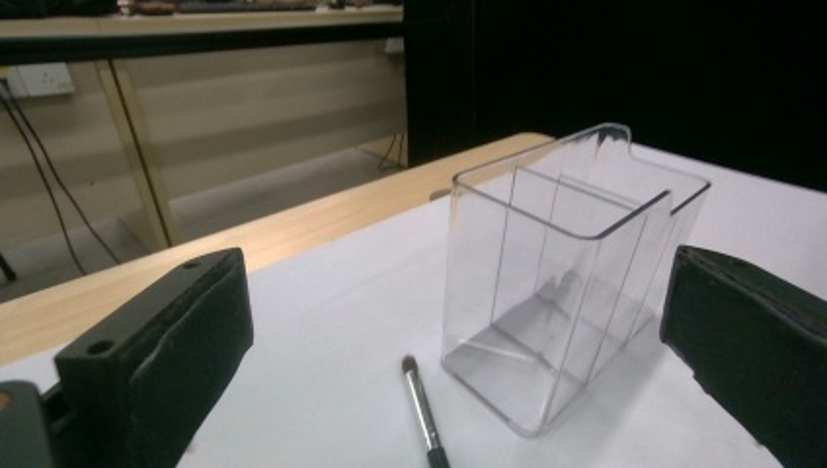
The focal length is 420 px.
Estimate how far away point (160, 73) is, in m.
1.180
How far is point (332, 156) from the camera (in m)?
1.766
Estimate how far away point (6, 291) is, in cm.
122.7
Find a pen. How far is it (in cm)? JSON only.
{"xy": [408, 369], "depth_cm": 20.6}
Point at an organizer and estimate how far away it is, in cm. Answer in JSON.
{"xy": [572, 215], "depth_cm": 19.9}
